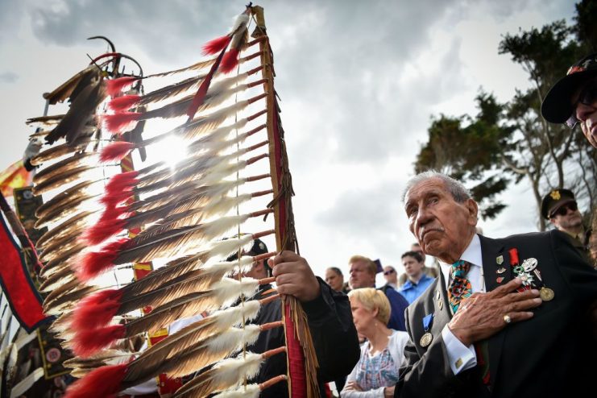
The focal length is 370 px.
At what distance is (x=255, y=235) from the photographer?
1.65 meters

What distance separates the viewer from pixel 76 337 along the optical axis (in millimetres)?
1481

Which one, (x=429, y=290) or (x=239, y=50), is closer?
(x=239, y=50)

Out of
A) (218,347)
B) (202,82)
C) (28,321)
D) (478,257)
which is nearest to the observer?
(218,347)

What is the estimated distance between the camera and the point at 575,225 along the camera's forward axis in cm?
424

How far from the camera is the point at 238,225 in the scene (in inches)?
65.4

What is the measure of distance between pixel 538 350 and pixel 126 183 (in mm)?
2027

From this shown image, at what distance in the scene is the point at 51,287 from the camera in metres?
1.72

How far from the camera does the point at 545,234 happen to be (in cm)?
201

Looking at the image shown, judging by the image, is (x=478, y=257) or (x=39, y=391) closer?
(x=478, y=257)

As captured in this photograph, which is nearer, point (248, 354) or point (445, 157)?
point (248, 354)

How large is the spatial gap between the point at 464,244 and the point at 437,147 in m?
20.1

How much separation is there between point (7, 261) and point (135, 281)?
3928 mm

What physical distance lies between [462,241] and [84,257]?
1974mm

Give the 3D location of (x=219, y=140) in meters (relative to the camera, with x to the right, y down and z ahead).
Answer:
(-0.37, -0.27, 1.74)

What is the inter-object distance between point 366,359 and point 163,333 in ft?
6.52

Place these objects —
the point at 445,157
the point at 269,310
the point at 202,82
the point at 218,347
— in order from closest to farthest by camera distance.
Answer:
the point at 218,347
the point at 202,82
the point at 269,310
the point at 445,157

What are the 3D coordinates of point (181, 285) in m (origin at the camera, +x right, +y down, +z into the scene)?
(-0.49, 0.36, 1.57)

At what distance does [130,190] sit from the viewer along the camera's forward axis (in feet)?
5.67

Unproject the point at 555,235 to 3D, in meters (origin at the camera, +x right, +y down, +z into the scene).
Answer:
(1.35, 0.19, 1.97)

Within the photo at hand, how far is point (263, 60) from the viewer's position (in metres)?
1.85

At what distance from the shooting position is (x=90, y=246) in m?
1.65

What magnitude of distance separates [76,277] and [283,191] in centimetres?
100
